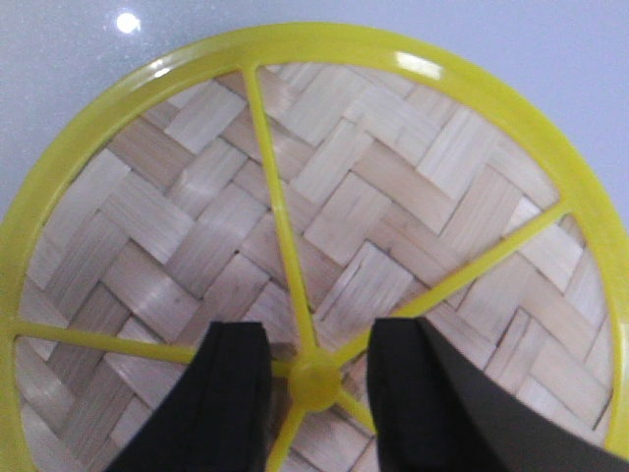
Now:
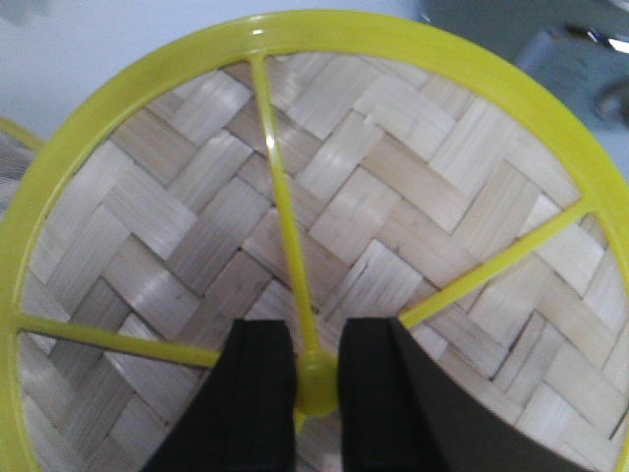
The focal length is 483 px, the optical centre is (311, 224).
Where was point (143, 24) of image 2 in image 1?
out of view
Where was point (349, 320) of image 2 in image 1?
moved
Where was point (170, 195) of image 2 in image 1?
moved
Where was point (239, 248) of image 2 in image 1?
moved
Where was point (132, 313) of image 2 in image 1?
moved
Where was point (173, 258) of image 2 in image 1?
moved
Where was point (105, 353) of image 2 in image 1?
moved
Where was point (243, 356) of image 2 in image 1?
on the gripper
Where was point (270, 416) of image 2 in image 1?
on the gripper
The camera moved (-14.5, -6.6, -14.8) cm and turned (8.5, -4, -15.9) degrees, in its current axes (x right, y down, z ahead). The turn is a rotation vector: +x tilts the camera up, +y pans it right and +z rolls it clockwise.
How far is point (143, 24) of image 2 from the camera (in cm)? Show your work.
Same point in image 1: out of view, so can't triangulate
Depth by eye ≈ 36.8 cm
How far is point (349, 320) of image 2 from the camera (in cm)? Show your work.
Same point in image 1: it moved, so can't triangulate
Depth by eye ≈ 11.4 cm
